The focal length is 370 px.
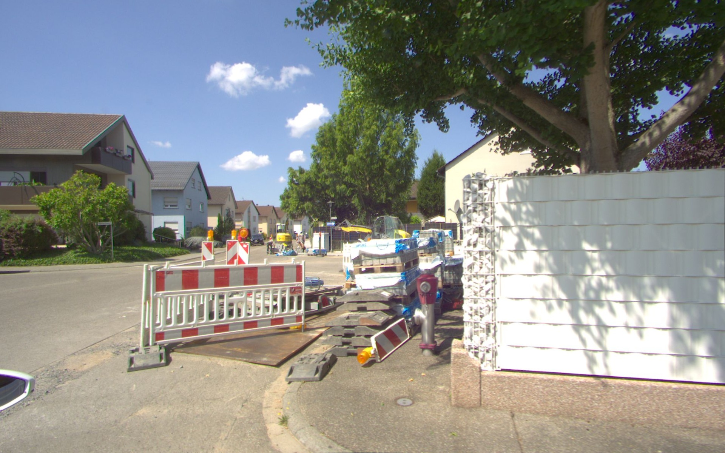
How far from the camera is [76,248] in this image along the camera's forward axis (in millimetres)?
21410

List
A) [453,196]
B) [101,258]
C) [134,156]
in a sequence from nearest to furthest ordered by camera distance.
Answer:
[101,258] → [453,196] → [134,156]

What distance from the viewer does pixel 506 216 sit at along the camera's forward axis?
322 cm

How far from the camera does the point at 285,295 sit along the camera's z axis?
19.9 feet

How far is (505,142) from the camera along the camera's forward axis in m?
7.57

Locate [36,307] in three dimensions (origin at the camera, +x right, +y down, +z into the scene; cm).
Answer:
(-625, 136, 708)

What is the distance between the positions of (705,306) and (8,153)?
3494 cm

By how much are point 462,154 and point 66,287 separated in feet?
84.2

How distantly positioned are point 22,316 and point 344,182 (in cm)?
2935

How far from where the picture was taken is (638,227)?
9.81 ft

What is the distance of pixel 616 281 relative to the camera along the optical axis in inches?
120

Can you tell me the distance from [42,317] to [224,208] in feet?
202

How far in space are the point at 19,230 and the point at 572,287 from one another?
25.0 m

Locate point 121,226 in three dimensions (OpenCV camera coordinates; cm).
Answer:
(-1513, -40, 2319)

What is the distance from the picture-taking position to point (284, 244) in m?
30.6

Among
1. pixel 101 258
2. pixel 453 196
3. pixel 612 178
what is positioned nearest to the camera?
pixel 612 178

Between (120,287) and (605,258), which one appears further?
(120,287)

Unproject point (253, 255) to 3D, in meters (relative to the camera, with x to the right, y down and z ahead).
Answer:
(-2.63, 0.51, 8.89)

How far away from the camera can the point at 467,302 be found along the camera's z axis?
8057 millimetres

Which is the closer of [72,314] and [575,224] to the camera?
[575,224]

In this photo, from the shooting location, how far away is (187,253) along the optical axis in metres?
29.3

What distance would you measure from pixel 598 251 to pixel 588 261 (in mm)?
105
